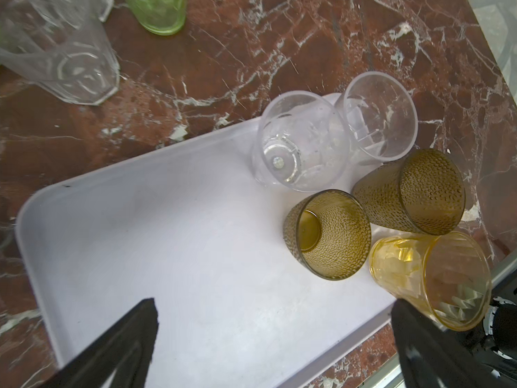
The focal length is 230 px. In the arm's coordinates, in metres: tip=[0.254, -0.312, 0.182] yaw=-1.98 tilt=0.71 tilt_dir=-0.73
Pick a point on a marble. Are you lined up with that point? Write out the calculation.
Marble: pixel (276, 34)
Going straight down, the gripper lands at: (232, 263)
Offset right in the picture ≈ 0.048 m
Offset up in the picture ≈ 0.275 m
Picture right, in the arm's axes = (cos(yaw), sin(yaw)) = (cos(-1.98), sin(-1.98)) = (-0.398, -0.917)
Picture up, in the arm's axes = (-sin(yaw), cos(yaw)) = (0.917, -0.398)
Move = offset right * picture right + offset up * picture up = 0.048 * (-0.398, -0.917) + 0.275 * (0.917, -0.398) = (0.233, -0.153) m
Goal = tip + move = (0.254, -0.312) + (0.233, -0.153) = (0.487, -0.465) m
Distance to move = sqrt(0.233^2 + (-0.153)^2) = 0.279 m
Lined up (within 0.02 m)? 0.279 >= 0.02, so no
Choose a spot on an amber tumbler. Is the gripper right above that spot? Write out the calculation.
Amber tumbler: pixel (396, 187)
Going straight down, the gripper lands at: (232, 263)
Offset right in the picture ≈ 0.133 m
Offset up in the picture ≈ 0.068 m
Picture right, in the arm's axes = (cos(yaw), sin(yaw)) = (cos(-1.98), sin(-1.98)) = (-0.398, -0.917)
Picture up, in the arm's axes = (-sin(yaw), cos(yaw)) = (0.917, -0.398)
Move = offset right * picture right + offset up * picture up = 0.133 * (-0.398, -0.917) + 0.068 * (0.917, -0.398) = (0.009, -0.149) m
Goal = tip + move = (0.254, -0.312) + (0.009, -0.149) = (0.263, -0.461) m
Distance to move = sqrt(0.009^2 + (-0.149)^2) = 0.149 m
Lined up (within 0.02 m)? 0.149 >= 0.02, so no
